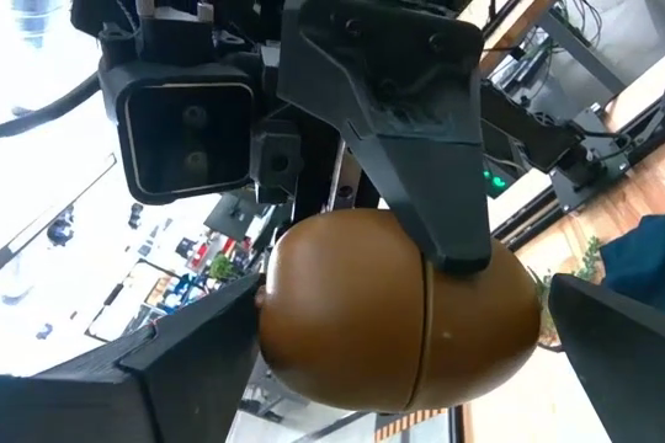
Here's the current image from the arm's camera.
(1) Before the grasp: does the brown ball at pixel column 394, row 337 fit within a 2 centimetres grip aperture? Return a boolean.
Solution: false
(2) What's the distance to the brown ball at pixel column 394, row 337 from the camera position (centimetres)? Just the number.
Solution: 7.8
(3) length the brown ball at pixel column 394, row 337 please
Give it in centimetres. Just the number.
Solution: 6.0
